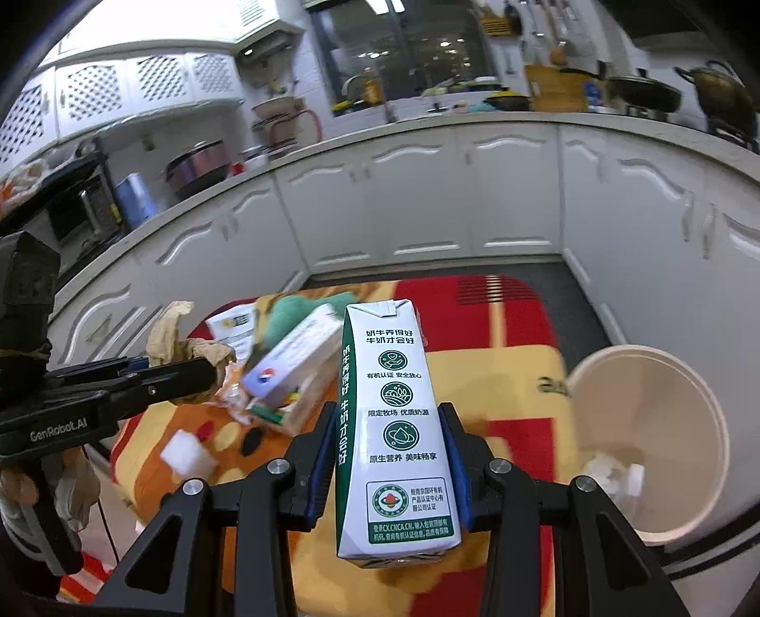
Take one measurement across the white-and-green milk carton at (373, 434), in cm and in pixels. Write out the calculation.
Physical span: about 3.6 cm
Edges: (336, 438), (441, 428)
Apparent span = sqrt((441 - 336)^2 + (438 - 428)^2) = 105 px
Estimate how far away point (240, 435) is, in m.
0.26
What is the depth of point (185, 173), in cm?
92.6
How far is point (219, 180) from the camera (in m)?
1.05
